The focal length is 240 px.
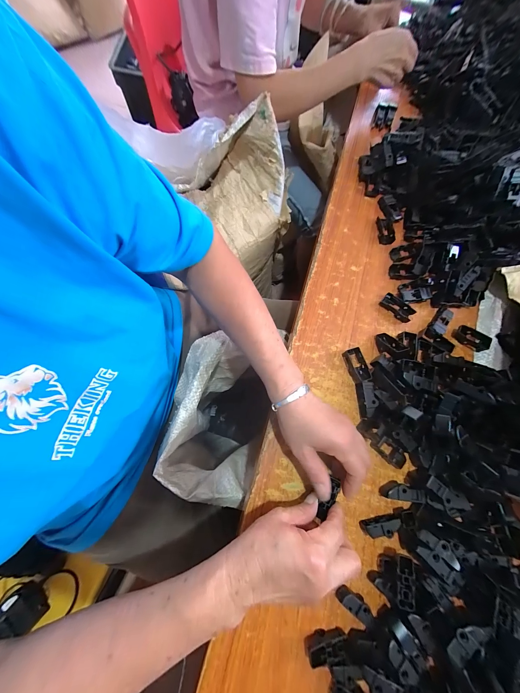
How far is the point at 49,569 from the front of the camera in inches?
18.80

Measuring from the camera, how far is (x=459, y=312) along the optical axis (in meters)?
0.41

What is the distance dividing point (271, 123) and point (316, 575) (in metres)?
0.60

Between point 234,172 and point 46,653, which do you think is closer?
point 46,653

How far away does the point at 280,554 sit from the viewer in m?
0.22

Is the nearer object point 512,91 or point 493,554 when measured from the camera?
point 493,554

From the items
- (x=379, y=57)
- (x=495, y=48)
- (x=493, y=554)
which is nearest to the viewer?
(x=493, y=554)

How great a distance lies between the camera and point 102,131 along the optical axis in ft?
0.54

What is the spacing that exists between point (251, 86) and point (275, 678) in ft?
2.88

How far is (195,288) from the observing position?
0.30m

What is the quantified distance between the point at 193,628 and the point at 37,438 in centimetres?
20.9

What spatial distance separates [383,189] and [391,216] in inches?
2.52

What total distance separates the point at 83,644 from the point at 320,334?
0.40 m

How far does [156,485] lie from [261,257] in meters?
0.47

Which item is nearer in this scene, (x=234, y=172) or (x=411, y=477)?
(x=411, y=477)

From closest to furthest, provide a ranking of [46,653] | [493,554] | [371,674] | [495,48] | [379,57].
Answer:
[46,653] → [371,674] → [493,554] → [379,57] → [495,48]

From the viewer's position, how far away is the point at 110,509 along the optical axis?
1.133 feet

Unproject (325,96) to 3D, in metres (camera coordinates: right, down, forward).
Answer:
(0.127, -0.487, 0.461)

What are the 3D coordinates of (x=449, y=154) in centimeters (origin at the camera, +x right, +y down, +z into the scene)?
(34.5, -35.1, 43.2)

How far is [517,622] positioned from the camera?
0.26m

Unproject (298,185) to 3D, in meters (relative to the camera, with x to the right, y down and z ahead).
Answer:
(0.103, -0.428, 0.630)

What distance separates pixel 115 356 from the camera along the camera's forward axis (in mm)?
242

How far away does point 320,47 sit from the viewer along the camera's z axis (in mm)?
587
